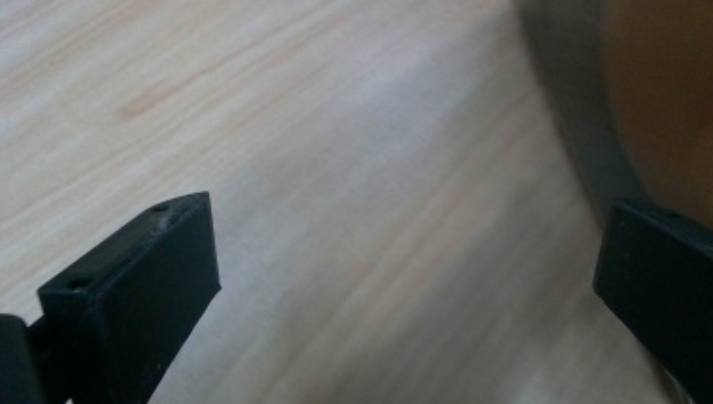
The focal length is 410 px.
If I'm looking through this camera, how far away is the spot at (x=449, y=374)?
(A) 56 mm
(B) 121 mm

B

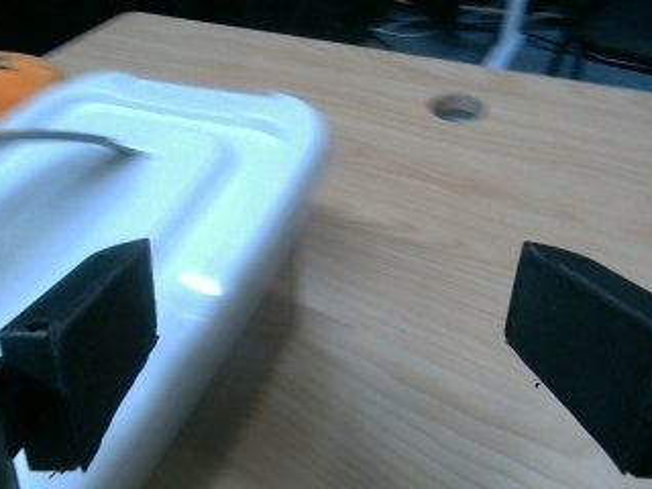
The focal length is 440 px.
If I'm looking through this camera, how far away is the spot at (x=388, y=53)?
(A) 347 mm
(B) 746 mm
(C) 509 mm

C

